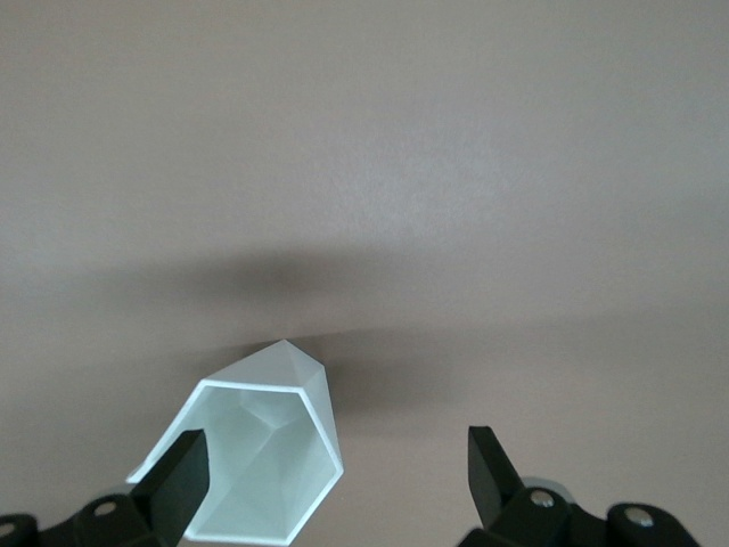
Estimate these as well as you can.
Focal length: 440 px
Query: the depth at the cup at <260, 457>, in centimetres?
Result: 24.7 centimetres
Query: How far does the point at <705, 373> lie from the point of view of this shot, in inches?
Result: 11.5 inches
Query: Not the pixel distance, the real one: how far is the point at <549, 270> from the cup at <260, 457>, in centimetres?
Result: 20.9 centimetres
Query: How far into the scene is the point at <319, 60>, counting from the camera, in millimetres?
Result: 264 millimetres
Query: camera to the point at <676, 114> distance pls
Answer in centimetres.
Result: 27.4 centimetres
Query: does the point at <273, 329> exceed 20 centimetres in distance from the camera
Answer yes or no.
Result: yes
